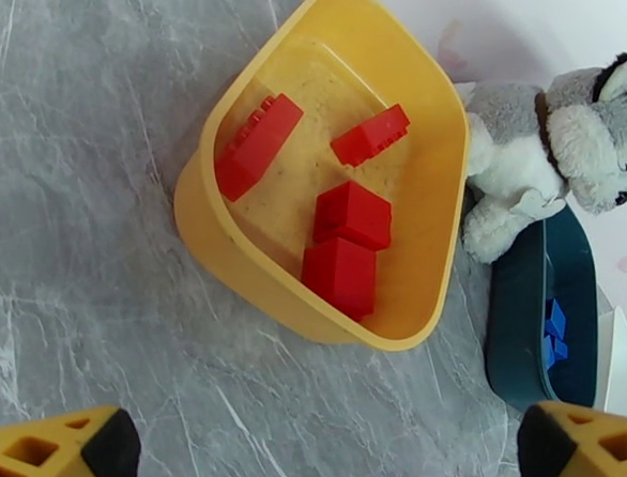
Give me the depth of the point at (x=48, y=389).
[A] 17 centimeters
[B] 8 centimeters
A
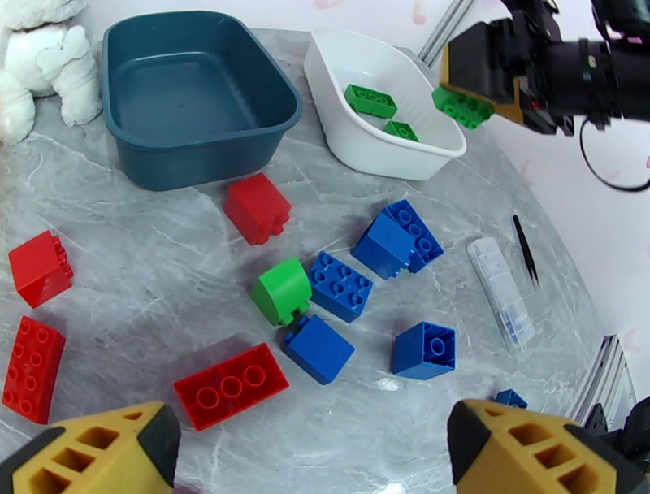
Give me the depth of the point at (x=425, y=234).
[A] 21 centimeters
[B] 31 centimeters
B
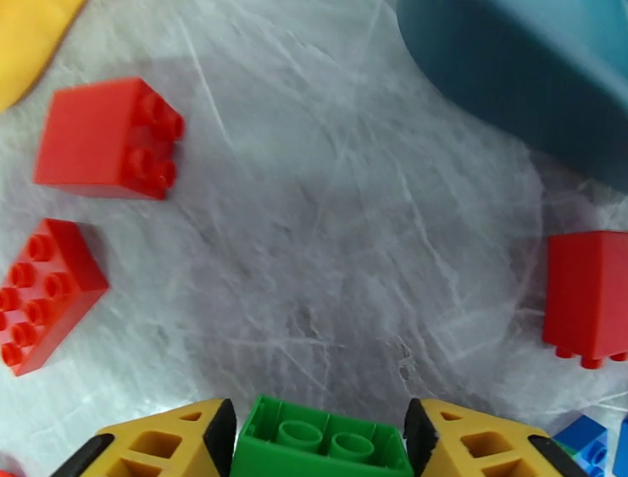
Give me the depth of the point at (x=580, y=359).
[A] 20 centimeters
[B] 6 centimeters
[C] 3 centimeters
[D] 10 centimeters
D
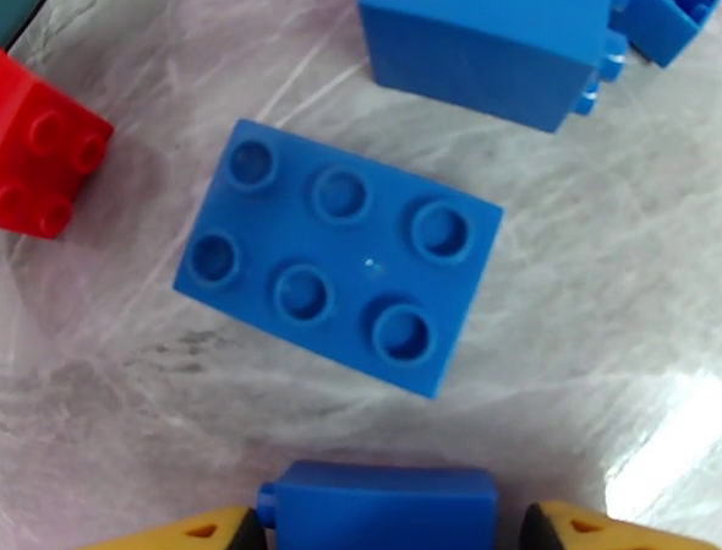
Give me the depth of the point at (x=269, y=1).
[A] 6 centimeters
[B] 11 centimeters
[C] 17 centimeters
B
